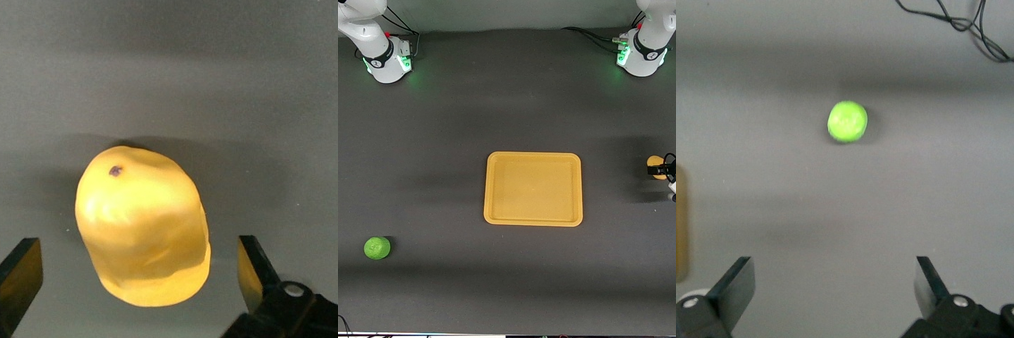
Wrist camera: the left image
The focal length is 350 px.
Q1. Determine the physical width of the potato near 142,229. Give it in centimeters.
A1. Probably around 5.4 cm.

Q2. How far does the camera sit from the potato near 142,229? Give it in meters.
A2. Depth: 0.140 m.

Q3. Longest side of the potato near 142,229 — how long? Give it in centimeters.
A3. 8.0 cm end to end.

